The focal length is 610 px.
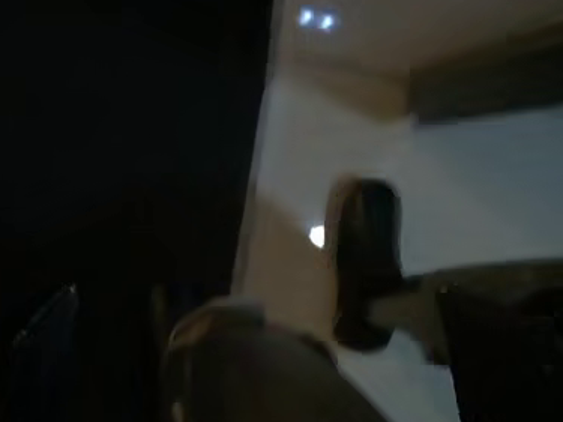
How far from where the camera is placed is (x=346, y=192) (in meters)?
0.662

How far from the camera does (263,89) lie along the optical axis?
618 millimetres

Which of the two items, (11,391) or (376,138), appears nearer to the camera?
(11,391)

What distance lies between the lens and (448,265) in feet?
2.374

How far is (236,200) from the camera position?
0.611m

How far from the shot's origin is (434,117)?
68.6cm

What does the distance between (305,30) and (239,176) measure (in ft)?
0.567

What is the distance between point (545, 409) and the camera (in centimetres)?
8.1

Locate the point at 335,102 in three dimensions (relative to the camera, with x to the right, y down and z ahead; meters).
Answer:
(0.056, -0.116, 0.664)

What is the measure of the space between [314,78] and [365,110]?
67mm

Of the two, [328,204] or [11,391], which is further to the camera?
[328,204]

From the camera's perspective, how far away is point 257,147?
617mm

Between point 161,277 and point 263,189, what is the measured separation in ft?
0.471

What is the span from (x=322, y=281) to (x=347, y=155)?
0.461 feet

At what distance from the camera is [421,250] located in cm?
71.1

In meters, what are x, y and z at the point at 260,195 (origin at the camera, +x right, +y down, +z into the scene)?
(-0.023, -0.016, 0.638)

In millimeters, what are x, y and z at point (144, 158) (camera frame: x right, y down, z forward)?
(-132, -51, 577)

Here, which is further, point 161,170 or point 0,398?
point 161,170

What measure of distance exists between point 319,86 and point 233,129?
112mm

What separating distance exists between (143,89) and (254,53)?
11.8cm

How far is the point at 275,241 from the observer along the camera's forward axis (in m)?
0.647
